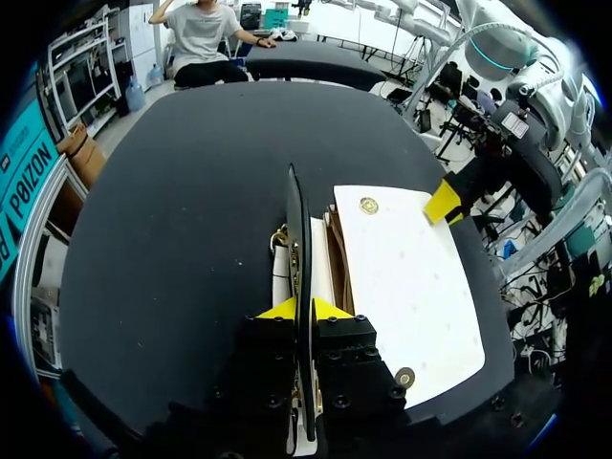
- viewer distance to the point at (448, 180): 16.2 centimeters.
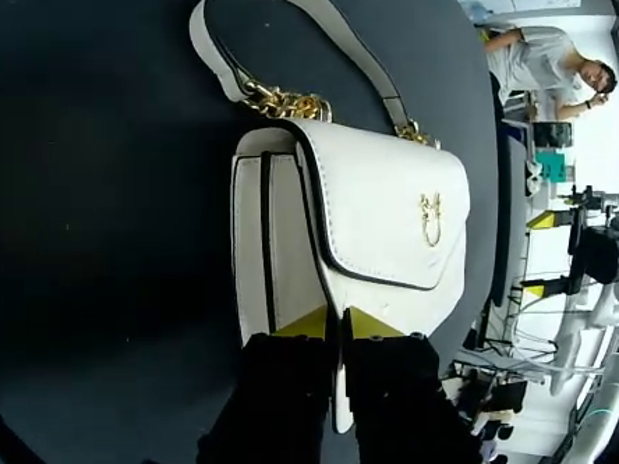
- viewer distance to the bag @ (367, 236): 11.2 centimeters.
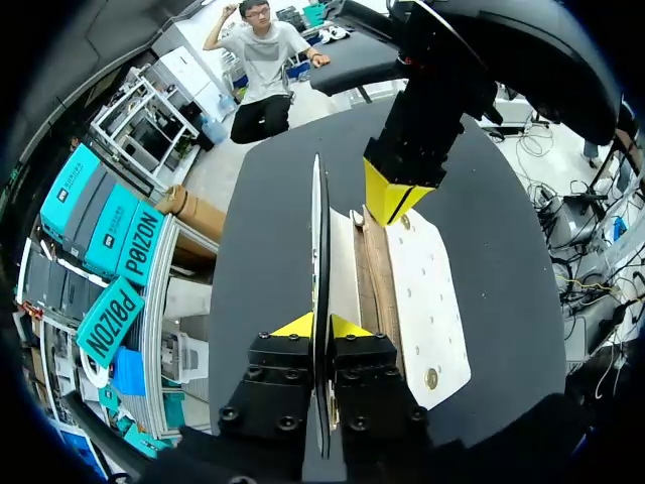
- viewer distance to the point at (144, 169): 182.6 centimeters.
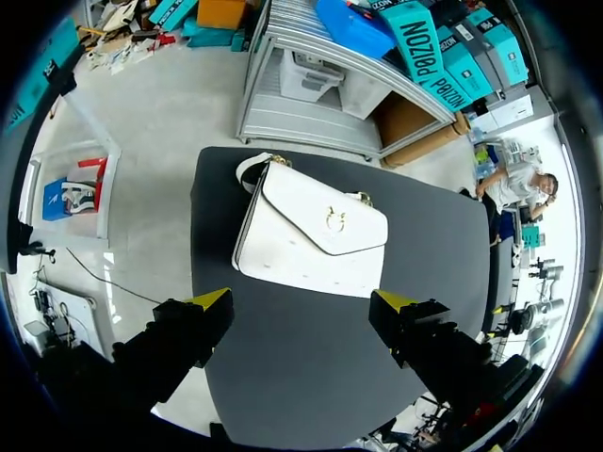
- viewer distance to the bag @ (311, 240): 22.2 centimeters.
